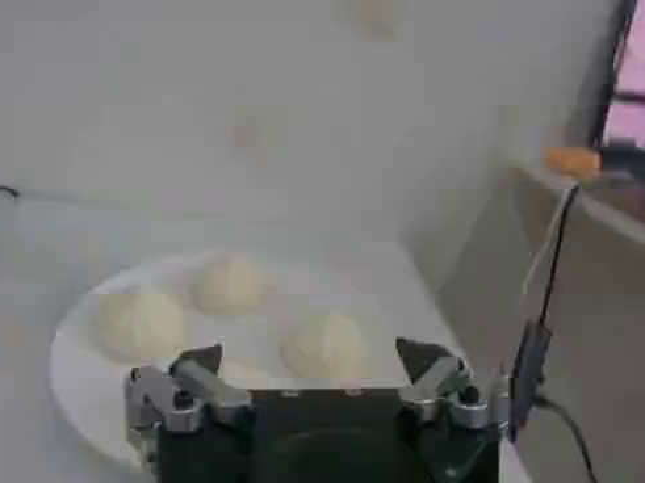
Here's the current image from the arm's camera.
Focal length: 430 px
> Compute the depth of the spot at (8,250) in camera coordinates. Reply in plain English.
Seen from the camera, the spot at (8,250) lies at a depth of 22.1 in.
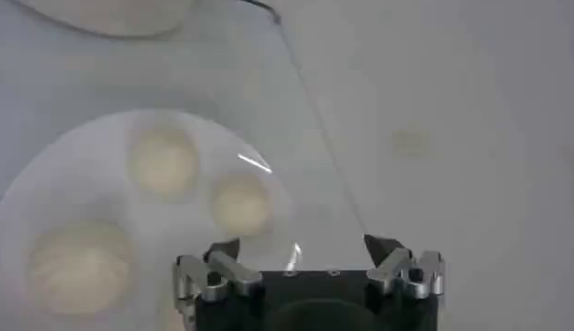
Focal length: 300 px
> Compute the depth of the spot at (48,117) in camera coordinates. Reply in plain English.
Seen from the camera, the spot at (48,117) lies at a depth of 12.5 in.
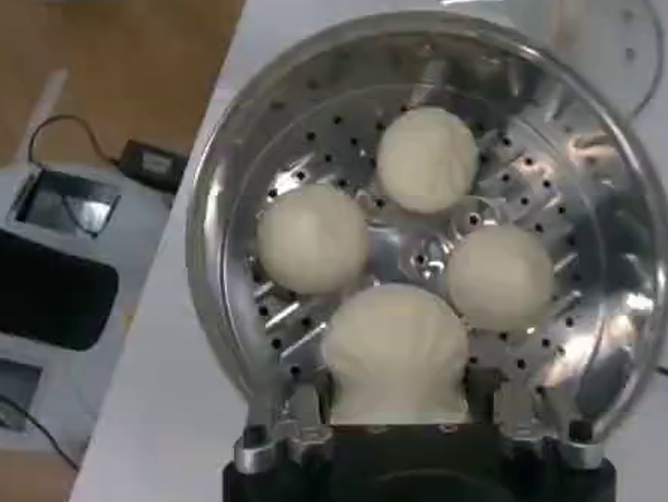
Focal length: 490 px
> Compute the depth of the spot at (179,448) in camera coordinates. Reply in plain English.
Seen from the camera, the spot at (179,448) lies at a depth of 18.2 in.
